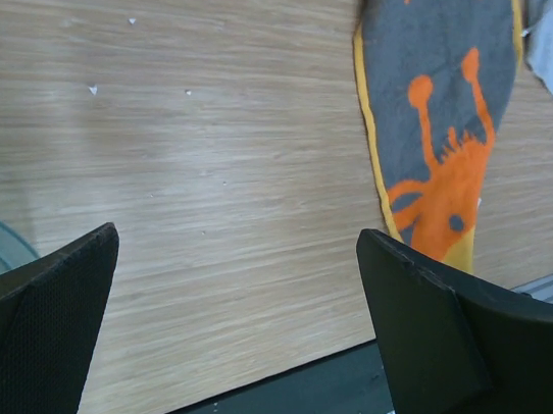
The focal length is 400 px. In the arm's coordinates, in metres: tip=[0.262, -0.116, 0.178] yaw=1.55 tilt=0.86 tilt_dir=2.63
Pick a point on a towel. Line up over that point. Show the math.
Towel: pixel (438, 40)
Where the gripper would land: (135, 180)
Gap right in the picture ≈ 0.305 m
Gap up in the picture ≈ 0.126 m
Picture right, in the arm's axes = (cos(yaw), sin(yaw)) = (cos(1.55), sin(1.55)) = (0.021, 1.000)
Picture up, in the arm's axes = (-sin(yaw), cos(yaw)) = (-1.000, 0.021)
Move = gap right × picture right + gap up × picture up = 0.305 × (0.021, 1.000) + 0.126 × (-1.000, 0.021) = (-0.120, 0.308) m
New position = tip + move = (0.262, -0.116) + (-0.120, 0.308) = (0.142, 0.192) m
Distance to move = √((-0.120)² + 0.308²) = 0.331 m
Lined up already (within 0.02 m)? 0.331 ≥ 0.02, so no
